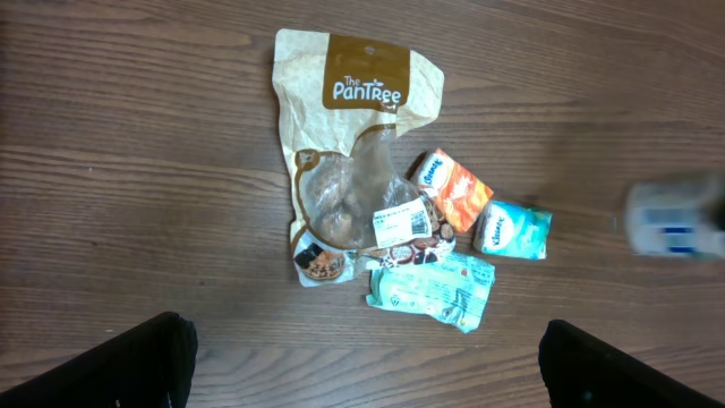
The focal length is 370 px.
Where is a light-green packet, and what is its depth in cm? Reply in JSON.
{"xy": [438, 289], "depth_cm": 34.5}
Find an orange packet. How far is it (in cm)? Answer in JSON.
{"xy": [446, 181], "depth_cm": 34.7}
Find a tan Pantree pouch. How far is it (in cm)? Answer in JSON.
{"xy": [358, 86], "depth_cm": 28.7}
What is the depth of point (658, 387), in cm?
6.1
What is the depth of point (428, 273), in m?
0.343
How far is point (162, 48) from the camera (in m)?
0.314
